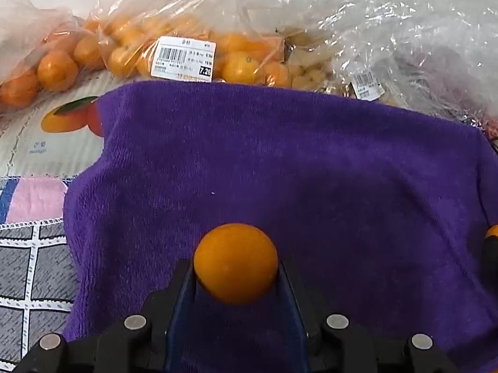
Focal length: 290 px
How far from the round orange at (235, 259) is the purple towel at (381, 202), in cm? 13.7cm
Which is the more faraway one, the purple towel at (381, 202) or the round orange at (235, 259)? the purple towel
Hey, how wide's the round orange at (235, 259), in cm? 3.2cm
